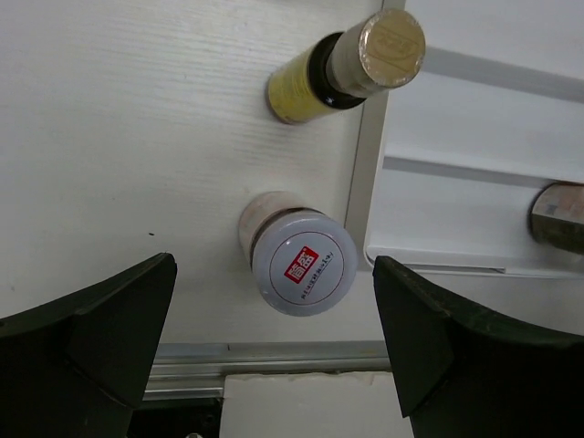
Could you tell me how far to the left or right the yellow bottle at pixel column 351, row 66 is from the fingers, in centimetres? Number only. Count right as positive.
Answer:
3.0
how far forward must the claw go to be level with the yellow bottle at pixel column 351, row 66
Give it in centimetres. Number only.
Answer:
4.8
